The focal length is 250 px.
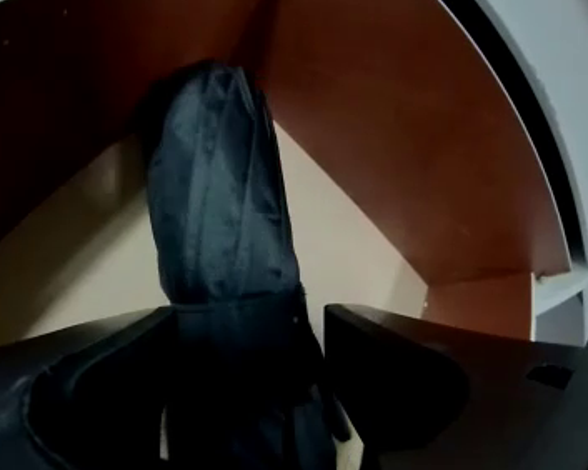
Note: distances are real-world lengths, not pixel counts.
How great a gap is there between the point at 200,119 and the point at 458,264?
0.729 feet

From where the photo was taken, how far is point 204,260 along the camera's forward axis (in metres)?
0.079

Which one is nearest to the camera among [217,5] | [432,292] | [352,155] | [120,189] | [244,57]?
[217,5]

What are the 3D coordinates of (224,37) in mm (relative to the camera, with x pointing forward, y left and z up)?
(105, 34, 105)

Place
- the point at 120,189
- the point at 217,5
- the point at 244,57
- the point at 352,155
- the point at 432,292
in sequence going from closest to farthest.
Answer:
the point at 217,5
the point at 120,189
the point at 244,57
the point at 352,155
the point at 432,292

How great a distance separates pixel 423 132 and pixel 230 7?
0.124 m

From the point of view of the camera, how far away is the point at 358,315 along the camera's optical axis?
0.082 metres

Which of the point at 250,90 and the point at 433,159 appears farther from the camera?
the point at 433,159

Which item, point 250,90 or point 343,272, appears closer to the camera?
point 250,90

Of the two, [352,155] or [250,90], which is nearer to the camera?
[250,90]

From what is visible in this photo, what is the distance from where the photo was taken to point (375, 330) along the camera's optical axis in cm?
7.0

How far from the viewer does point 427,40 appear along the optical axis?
0.094 metres

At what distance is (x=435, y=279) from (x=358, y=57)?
0.201 m

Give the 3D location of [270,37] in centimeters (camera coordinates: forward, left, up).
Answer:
(12.0, 1.0, 11.6)

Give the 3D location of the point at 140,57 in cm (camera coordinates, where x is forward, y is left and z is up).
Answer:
(6.9, 5.7, 6.7)

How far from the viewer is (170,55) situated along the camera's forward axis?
83mm

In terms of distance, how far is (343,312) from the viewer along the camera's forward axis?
0.088 meters

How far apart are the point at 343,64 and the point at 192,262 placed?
4.98 inches

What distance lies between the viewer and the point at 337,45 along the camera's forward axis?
0.112 meters

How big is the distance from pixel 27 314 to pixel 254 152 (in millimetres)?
124

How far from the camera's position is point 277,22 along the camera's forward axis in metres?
0.111

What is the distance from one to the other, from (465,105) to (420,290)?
17.2 centimetres

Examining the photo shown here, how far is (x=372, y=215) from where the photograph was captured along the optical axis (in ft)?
0.671
